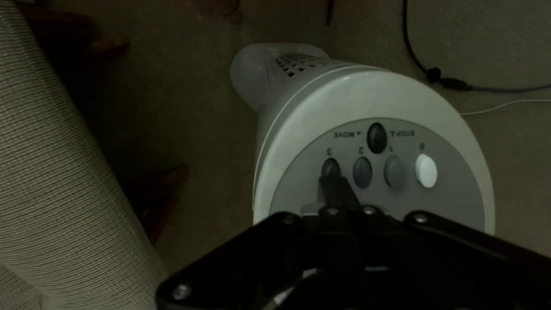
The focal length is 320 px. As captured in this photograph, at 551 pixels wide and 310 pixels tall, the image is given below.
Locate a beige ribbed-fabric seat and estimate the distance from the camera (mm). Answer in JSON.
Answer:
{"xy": [72, 172], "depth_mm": 445}

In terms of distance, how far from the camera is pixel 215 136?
90.5 cm

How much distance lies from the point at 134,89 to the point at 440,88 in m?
0.844

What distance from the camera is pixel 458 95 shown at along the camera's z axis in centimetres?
89.9

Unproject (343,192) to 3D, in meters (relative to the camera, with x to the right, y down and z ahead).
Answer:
(0.031, 0.017, 0.146)

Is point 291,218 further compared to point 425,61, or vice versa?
point 425,61

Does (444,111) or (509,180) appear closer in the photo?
(444,111)

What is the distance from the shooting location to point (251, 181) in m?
0.961

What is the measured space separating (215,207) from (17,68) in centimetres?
66.4

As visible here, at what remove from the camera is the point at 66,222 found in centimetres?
45.4

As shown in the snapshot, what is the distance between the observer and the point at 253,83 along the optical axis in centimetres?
83.7

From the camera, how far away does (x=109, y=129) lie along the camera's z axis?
88.9 centimetres

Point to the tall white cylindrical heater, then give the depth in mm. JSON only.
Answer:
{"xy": [365, 101], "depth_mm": 176}

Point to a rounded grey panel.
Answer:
(422, 204)

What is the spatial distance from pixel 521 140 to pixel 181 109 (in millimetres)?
1011

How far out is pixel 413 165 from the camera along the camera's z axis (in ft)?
0.587

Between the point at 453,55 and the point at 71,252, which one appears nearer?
the point at 71,252

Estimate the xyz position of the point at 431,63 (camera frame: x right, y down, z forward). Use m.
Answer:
(0.423, -0.257, 0.864)

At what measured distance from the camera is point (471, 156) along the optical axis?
0.180m

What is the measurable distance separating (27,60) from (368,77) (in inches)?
17.43
